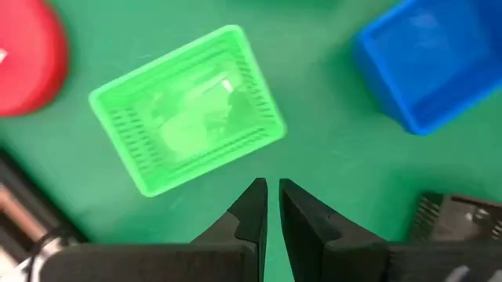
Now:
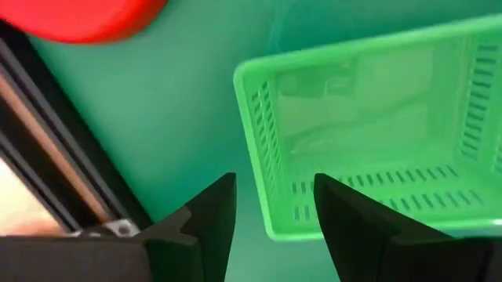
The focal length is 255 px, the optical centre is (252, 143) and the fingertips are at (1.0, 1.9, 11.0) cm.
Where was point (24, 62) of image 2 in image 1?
out of view
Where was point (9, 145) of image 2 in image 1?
out of view
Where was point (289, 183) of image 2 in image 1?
[167, 166]
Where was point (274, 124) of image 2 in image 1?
[145, 132]
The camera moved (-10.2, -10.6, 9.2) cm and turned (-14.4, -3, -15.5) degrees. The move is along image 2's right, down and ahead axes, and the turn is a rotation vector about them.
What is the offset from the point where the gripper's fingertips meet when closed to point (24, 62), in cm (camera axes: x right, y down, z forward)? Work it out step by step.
In image 1: out of view, so can't triangulate
Depth: about 17.3 cm
Right of the camera: about -15.7 cm
Down from the camera: about -5.6 cm
From the fingertips = (right, down, depth) - fingertips = (-15.7, -5.6, 17.3) - (1.0, 1.9, 11.0) = (-16.7, -7.5, 6.3) cm
Between the fingers? no
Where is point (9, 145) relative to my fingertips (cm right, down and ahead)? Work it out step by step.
In image 1: out of view, so can't triangulate
Depth: about 19.7 cm
Right of the camera: about -19.1 cm
Down from the camera: about 0.2 cm
From the fingertips = (right, down, depth) - fingertips = (-19.1, 0.2, 19.7) - (1.0, 1.9, 11.0) = (-20.1, -1.7, 8.7) cm
Between the fingers? no
